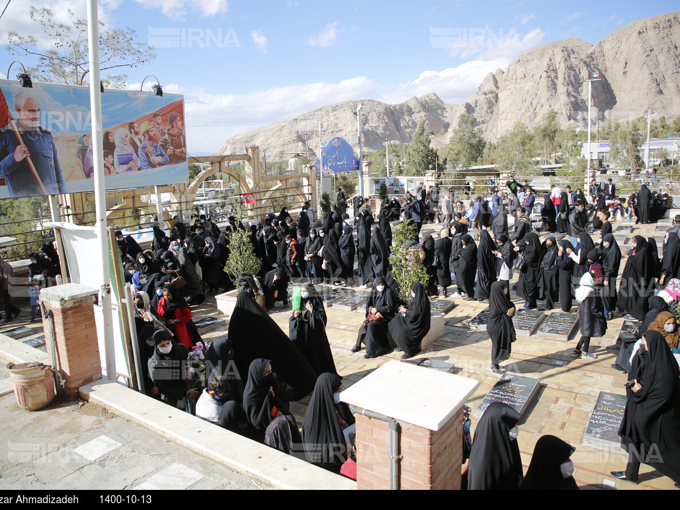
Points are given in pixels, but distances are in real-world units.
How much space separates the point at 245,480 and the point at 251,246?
238 inches

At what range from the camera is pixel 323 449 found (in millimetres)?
3850

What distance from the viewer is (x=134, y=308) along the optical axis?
5.29 m

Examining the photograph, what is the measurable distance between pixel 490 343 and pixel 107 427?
195 inches

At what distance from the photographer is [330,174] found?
19762 millimetres

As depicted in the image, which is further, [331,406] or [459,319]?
[459,319]

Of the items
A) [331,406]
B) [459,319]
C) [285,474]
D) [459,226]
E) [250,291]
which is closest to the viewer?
[285,474]

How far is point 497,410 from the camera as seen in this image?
9.69ft

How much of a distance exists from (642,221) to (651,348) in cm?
1426

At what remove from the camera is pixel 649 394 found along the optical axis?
3814 mm

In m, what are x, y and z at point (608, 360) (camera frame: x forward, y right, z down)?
(6.20, 3.29, 1.29)

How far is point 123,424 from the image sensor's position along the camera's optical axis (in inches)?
165

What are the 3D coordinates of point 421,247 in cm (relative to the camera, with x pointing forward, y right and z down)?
(941, 152, -13)

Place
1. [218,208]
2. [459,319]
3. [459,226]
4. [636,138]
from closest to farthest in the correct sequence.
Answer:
[459,319] → [459,226] → [218,208] → [636,138]

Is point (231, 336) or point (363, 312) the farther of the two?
point (363, 312)

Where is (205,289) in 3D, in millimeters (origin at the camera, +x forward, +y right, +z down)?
(10679, -2895, 734)

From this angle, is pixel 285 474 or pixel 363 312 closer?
pixel 285 474

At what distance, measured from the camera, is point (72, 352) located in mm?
4631

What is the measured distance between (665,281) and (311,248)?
20.4 feet

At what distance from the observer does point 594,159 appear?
32122 mm

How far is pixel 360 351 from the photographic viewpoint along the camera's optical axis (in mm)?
6984

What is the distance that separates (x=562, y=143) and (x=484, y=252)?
1906 inches

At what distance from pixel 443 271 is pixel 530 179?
21878 mm
